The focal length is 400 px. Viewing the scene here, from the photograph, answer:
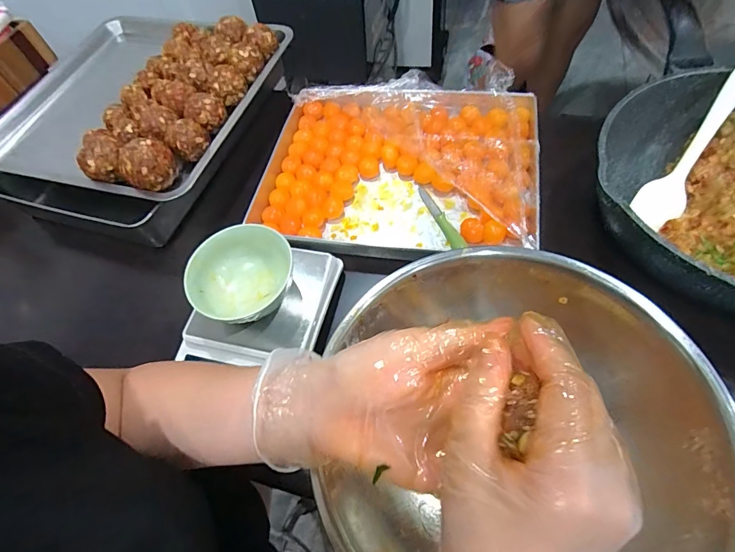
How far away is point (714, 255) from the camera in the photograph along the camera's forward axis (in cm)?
43.3

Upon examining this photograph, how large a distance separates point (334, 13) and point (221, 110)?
82.4 centimetres

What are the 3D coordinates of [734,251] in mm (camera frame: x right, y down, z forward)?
(388, -25, 424)

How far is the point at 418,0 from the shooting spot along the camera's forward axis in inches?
65.74

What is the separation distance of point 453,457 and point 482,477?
0.016 meters

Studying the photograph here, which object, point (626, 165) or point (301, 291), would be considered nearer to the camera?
point (301, 291)

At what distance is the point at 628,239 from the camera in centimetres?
44.4

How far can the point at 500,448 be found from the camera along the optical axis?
7.23 inches

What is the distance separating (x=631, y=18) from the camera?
1.008 meters

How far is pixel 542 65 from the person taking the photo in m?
1.350

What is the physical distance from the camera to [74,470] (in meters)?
0.214

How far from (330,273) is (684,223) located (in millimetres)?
408

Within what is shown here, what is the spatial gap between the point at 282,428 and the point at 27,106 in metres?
0.777

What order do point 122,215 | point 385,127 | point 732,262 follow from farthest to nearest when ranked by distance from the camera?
point 385,127 → point 122,215 → point 732,262

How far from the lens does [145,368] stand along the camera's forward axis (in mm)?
347

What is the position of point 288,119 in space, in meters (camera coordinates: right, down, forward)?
(-0.126, -0.248, 0.636)

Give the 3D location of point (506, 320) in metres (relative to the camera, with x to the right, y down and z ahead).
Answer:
(0.078, 0.025, 0.226)

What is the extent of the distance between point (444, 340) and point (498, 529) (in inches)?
3.44

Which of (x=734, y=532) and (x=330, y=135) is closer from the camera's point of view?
(x=734, y=532)

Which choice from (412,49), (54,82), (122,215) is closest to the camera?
(122,215)

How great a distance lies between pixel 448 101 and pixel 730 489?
0.544 meters

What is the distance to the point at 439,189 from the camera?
563 mm

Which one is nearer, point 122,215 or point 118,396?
point 118,396
